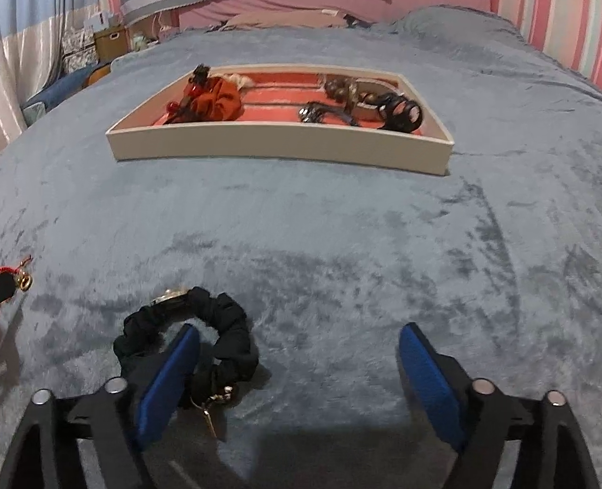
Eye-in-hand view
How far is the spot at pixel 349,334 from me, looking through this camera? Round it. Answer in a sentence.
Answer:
It's about 13cm away.
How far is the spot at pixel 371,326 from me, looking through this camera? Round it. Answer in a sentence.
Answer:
It's about 14cm away.
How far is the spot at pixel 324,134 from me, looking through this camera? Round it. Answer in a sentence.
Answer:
It's about 22cm away.
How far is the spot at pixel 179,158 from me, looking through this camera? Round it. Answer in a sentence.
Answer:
It's about 25cm away.
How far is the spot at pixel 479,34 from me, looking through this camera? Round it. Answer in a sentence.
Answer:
It's about 83cm away.
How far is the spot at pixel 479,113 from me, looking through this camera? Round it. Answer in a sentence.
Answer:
It's about 36cm away.
